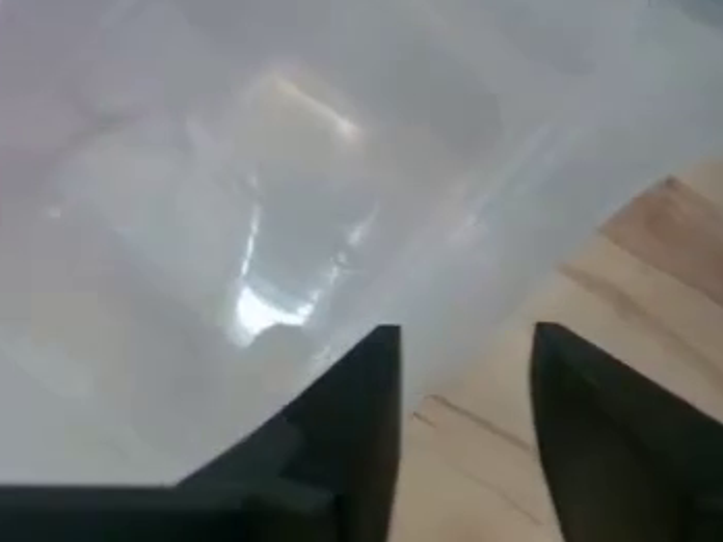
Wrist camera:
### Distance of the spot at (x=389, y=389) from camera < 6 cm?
no

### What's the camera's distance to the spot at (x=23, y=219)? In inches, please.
9.4

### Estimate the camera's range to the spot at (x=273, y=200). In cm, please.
23.7

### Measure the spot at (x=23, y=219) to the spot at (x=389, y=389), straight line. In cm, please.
19.9

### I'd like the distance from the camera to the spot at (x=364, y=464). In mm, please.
71

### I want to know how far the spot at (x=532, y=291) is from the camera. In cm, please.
23.8

